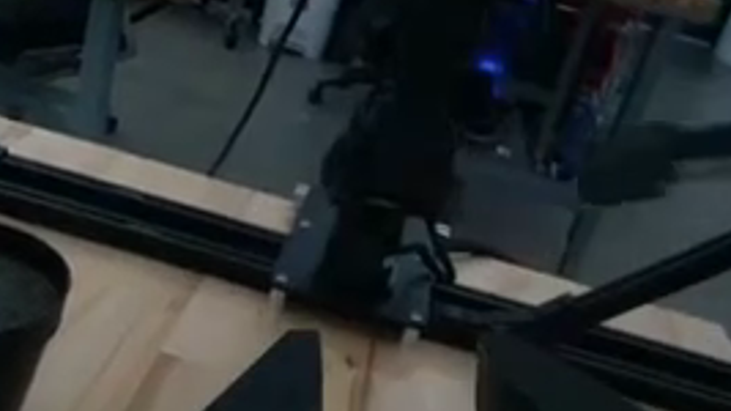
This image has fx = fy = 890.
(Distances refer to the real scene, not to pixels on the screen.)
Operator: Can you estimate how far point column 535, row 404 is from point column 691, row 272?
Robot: 24.1in
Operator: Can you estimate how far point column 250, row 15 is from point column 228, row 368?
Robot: 165.6in
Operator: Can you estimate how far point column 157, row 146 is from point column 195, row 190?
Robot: 90.5in
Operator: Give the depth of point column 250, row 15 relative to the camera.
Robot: 182.2in
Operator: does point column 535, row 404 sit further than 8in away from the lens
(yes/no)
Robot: No
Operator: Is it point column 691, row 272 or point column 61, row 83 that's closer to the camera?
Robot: Point column 691, row 272
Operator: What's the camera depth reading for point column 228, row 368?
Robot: 23.6in
